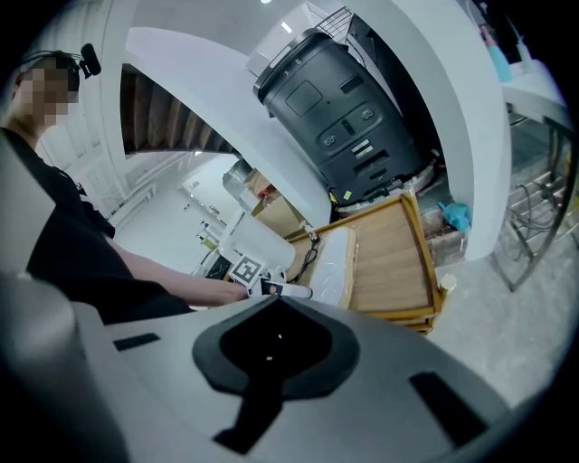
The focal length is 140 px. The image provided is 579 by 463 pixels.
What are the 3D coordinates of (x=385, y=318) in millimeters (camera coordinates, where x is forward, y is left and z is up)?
(182, -171, -152)

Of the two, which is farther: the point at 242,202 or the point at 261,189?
the point at 242,202

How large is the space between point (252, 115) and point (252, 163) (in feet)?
1.371

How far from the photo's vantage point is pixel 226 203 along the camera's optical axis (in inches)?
119.59

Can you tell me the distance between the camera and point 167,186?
2321 mm

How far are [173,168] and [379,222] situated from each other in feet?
12.529

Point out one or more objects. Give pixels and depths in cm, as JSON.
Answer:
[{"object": "dark grey machine", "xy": [340, 118], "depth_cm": 53.7}, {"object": "slippers", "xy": [335, 257], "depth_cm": 33.2}, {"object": "tray", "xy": [388, 263], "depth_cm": 24.5}]

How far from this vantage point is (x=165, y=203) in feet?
7.357

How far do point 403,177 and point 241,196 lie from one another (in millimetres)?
1612

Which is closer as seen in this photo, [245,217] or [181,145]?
[245,217]

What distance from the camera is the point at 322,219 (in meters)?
0.907

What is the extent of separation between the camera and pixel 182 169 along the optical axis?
2576 millimetres

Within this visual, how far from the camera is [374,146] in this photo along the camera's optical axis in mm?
567

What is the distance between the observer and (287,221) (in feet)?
3.106

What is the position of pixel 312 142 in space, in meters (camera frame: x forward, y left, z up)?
(0.664, -0.140, 0.484)

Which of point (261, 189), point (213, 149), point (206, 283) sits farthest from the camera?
point (213, 149)

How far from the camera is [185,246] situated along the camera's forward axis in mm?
2322

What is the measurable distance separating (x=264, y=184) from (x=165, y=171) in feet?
8.691
